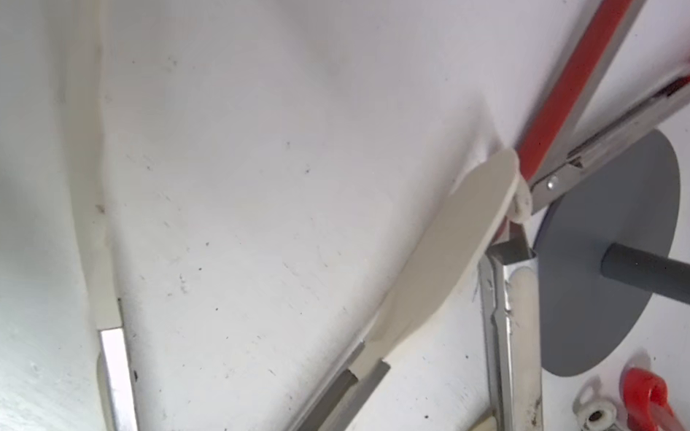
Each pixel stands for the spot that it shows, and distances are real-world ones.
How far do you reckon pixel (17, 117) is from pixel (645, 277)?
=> Best guess: 30.0 cm.
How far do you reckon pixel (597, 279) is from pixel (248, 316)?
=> Best guess: 22.3 cm.
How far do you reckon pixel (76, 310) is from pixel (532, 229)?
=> Best guess: 21.5 cm.
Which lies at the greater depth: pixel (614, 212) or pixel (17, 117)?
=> It's pixel (614, 212).
